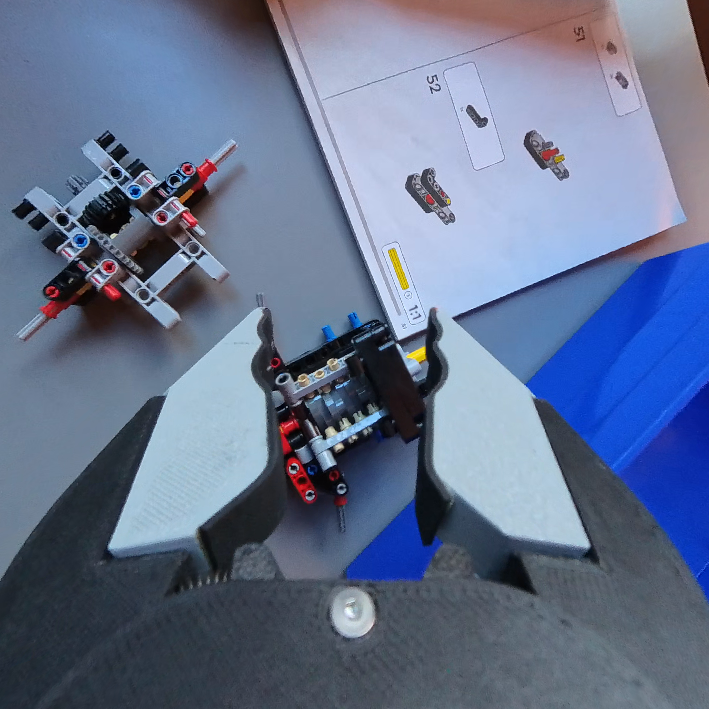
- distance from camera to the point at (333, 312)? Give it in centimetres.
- Approximately 21.3 cm.
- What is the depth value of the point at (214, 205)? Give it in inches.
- Approximately 7.8 in.
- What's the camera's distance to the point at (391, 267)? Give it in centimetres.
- Approximately 21.2 cm.
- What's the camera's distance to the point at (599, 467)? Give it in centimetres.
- Approximately 7.6 cm.
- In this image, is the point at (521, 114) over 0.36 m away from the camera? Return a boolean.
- False
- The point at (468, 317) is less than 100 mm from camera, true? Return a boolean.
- False
